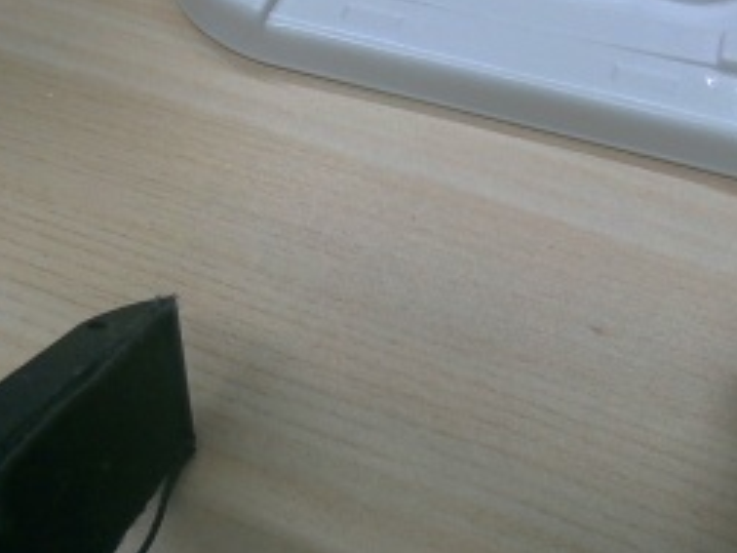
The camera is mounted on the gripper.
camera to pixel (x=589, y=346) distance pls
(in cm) Somewhere near 9.9 cm.
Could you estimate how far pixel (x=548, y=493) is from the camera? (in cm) It's about 9.0 cm away.
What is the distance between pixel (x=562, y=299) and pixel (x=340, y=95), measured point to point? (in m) roughly 0.061 m
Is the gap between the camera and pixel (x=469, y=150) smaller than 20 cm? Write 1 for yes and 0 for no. 1
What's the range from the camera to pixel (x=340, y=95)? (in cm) 12.9 cm, roughly.
